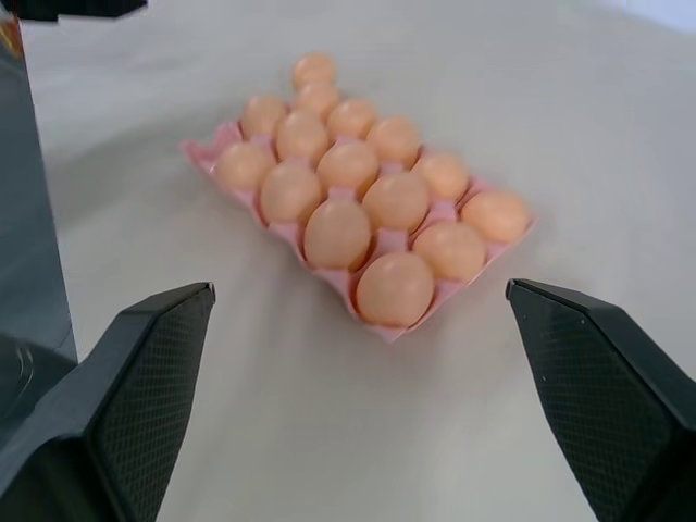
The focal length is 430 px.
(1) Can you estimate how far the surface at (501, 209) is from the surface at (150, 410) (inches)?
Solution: 9.6 in
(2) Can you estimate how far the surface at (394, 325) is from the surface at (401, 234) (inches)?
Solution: 2.4 in
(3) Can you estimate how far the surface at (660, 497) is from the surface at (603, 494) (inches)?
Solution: 0.4 in
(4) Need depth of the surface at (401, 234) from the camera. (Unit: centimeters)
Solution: 25.8 cm
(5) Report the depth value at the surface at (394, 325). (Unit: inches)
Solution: 8.8 in
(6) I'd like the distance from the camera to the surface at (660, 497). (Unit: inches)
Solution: 2.3 in
